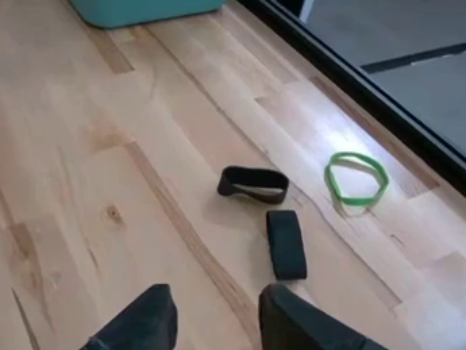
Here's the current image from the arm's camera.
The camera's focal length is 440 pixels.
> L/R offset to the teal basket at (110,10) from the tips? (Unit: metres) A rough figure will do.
left 0.09m
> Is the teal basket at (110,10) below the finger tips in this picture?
no
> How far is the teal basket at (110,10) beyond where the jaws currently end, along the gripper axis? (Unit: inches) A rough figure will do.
16in
